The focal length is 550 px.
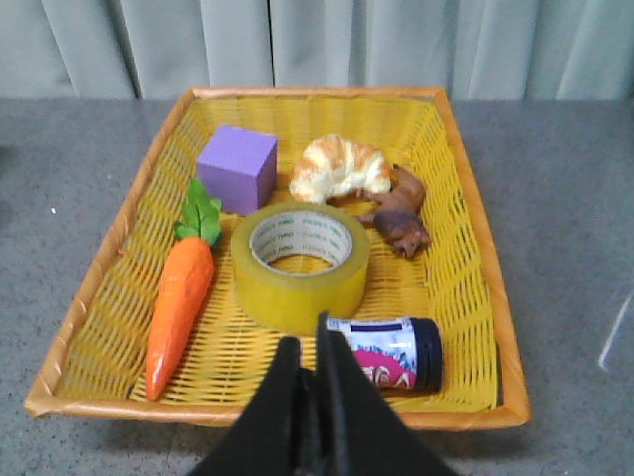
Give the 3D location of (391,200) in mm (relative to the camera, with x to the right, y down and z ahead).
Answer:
(67, -34, 497)

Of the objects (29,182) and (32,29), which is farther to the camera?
(32,29)

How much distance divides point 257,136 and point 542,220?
288 mm

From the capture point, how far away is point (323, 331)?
0.14m

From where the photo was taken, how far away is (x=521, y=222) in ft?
1.76

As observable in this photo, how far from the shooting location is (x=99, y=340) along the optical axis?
375 mm

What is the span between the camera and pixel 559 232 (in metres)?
0.53

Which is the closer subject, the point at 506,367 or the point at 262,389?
the point at 262,389

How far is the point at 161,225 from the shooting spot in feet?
1.59

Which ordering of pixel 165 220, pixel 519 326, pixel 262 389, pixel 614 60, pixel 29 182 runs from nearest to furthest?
pixel 262 389
pixel 519 326
pixel 165 220
pixel 29 182
pixel 614 60

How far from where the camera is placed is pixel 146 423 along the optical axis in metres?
0.38

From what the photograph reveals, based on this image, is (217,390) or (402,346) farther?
(217,390)

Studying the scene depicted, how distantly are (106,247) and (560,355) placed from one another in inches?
14.01

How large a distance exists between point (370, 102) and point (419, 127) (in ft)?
0.19

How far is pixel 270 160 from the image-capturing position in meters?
0.52

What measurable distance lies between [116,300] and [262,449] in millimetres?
360

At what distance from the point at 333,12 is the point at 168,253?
38.3cm

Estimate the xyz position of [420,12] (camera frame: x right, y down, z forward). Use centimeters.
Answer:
(12.4, -27.1, 66.0)

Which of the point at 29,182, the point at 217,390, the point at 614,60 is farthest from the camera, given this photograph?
the point at 614,60

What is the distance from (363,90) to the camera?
586 mm

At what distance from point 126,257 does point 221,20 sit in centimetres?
38.3

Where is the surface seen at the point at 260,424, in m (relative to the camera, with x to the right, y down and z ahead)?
(-0.008, 0.027, 0.080)

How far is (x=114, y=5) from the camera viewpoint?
2.259 ft
